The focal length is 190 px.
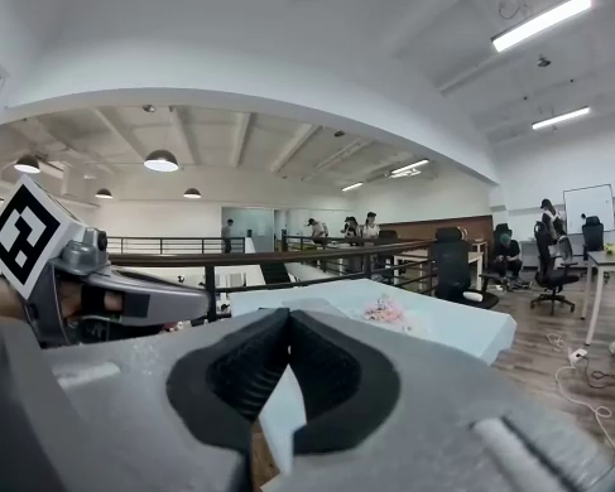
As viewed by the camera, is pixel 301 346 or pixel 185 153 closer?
pixel 301 346

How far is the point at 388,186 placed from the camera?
19.425 ft

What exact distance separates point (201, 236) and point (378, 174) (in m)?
5.86

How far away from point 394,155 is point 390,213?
1882 millimetres

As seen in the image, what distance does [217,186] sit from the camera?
204.70 inches

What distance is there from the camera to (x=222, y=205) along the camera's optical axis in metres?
5.34

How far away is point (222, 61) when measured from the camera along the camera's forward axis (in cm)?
95.1

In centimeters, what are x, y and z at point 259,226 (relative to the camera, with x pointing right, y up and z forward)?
(-151.6, 60.4, 588.9)

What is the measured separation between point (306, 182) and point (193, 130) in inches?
143.79

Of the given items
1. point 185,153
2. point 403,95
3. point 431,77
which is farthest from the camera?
point 185,153

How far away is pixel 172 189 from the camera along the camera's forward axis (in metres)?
4.72

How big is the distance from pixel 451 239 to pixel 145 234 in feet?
23.17

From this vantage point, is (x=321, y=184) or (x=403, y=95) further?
(x=321, y=184)

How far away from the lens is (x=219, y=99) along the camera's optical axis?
1.06 meters

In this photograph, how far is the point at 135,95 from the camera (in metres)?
0.78

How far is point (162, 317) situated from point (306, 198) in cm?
607.5

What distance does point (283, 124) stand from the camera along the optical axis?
3.57 metres

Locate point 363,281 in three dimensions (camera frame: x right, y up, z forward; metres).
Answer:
(0.426, -0.280, 1.465)

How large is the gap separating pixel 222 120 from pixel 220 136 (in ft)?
2.16

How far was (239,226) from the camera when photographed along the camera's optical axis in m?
5.66

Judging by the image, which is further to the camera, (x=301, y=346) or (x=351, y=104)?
(x=351, y=104)

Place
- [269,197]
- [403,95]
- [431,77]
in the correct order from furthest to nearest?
[269,197] → [431,77] → [403,95]

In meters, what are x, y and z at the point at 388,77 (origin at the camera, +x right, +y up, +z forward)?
(1.061, 2.011, 1.735)
